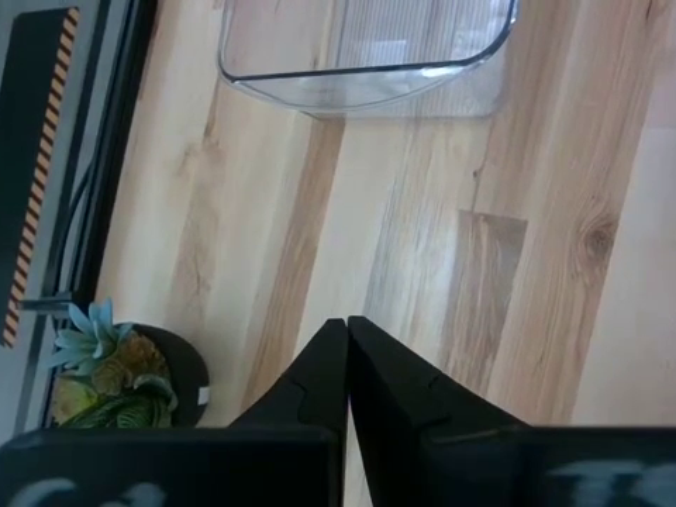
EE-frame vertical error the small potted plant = down by 11.5 centimeters
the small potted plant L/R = left
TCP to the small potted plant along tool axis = 14.4 centimeters
